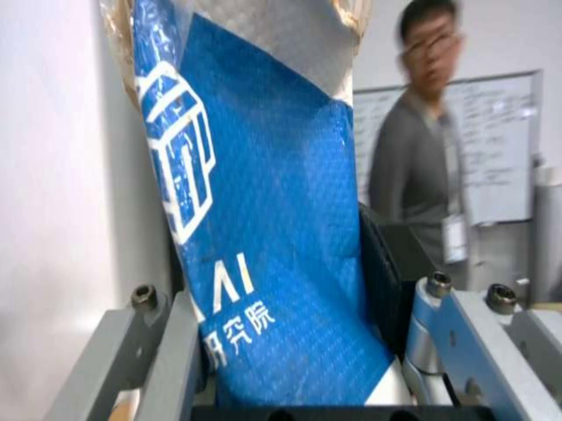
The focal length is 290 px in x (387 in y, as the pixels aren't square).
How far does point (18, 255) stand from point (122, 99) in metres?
0.383

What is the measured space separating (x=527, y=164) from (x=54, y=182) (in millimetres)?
3038

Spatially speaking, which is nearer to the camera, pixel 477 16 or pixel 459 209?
pixel 459 209

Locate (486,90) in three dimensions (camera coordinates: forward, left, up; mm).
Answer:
(2273, -1652, 753)

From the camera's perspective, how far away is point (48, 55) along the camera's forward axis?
24.54 inches

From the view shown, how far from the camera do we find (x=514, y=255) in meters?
2.426

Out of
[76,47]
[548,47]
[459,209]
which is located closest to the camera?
[76,47]

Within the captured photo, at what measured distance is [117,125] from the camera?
0.685 m

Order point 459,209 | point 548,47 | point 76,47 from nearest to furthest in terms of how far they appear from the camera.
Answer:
1. point 76,47
2. point 459,209
3. point 548,47

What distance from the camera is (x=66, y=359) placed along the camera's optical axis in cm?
70.5

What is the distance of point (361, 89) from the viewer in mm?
2298

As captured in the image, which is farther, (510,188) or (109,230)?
(510,188)

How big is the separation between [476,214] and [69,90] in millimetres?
2770

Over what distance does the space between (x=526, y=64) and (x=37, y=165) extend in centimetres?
308.6

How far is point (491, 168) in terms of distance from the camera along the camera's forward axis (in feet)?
7.655

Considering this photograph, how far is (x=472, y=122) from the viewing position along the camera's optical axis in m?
2.313

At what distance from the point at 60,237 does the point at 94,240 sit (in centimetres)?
9.4

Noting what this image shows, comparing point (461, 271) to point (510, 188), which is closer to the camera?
point (461, 271)

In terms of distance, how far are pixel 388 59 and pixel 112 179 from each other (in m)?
2.248

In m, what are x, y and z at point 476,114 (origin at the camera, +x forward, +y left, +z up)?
(2.302, -1.590, 0.614)

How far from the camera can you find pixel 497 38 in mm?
2236

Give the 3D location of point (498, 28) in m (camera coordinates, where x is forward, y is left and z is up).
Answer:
(2.228, -1.719, 1.110)

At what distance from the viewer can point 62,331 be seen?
2.288ft
